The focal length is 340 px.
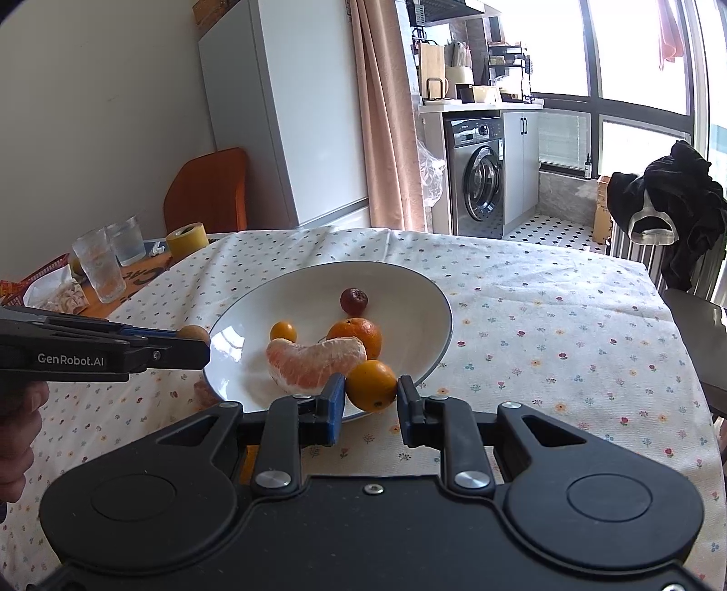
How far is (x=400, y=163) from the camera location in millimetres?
1220

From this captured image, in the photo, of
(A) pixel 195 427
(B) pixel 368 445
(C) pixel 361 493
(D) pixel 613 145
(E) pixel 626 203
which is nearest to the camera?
(C) pixel 361 493

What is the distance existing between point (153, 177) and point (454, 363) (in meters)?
1.39

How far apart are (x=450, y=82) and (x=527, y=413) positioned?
2.17 meters

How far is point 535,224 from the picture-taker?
2283mm

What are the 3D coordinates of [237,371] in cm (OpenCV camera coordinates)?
(-11.1, 5.9, 26.0)

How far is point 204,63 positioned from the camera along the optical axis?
1.01 m

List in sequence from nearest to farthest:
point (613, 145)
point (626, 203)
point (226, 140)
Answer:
point (626, 203), point (226, 140), point (613, 145)

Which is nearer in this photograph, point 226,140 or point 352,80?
point 352,80

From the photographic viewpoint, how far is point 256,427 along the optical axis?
3.35 inches

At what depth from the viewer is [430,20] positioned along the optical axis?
1.71 m

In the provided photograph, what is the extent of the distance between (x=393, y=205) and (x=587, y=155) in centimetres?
186.5

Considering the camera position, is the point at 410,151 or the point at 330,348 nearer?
the point at 330,348

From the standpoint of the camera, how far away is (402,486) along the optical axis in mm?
56

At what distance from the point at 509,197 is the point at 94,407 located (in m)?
2.29

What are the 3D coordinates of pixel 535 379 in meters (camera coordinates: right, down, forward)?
(0.123, 0.060, 0.231)

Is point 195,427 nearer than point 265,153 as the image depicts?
Yes

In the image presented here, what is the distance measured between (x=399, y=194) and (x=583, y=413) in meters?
1.15

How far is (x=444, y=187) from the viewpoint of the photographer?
4.999 feet

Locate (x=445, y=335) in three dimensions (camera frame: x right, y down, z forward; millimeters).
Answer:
(51, 25, 236)

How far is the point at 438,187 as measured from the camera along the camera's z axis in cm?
146.4

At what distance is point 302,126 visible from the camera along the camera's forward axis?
37.79 inches

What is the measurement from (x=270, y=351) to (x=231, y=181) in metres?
0.99
